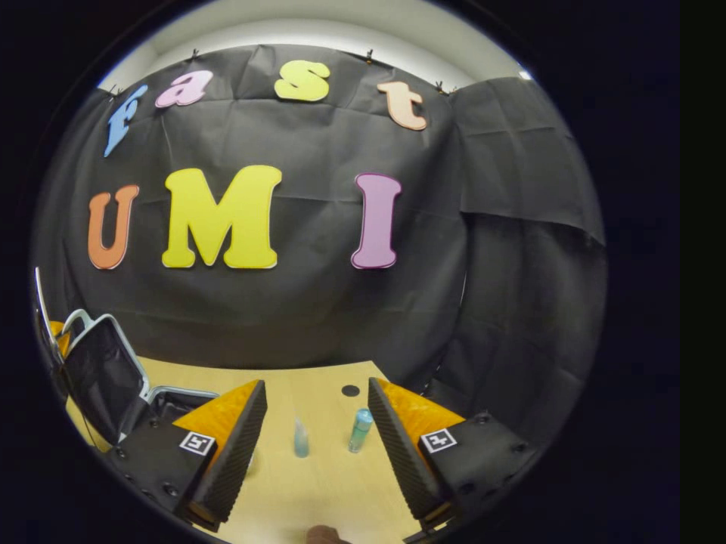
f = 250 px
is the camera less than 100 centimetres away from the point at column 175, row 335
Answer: yes
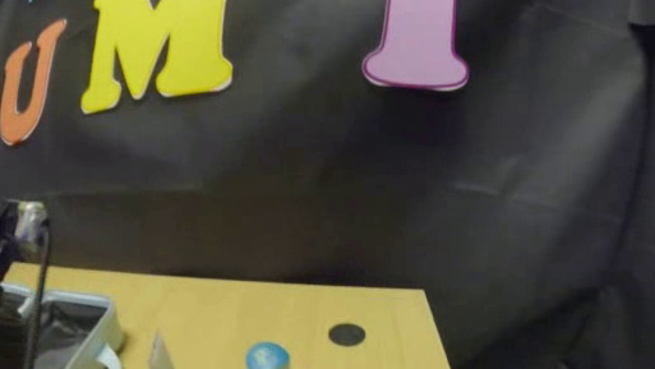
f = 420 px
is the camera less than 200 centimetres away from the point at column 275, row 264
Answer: yes
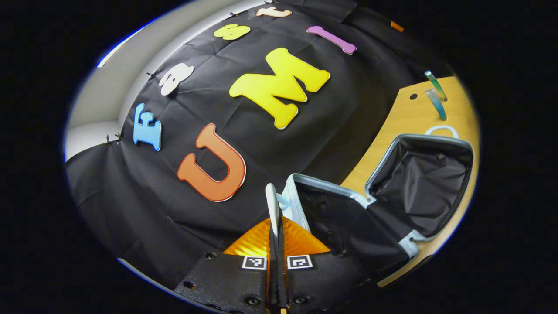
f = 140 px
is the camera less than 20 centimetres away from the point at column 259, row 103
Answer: no
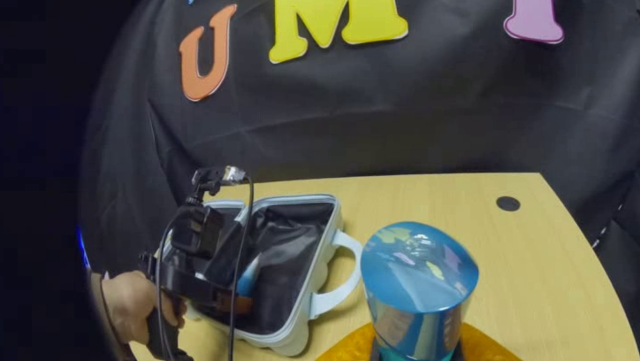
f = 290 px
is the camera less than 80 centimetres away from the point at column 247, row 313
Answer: yes
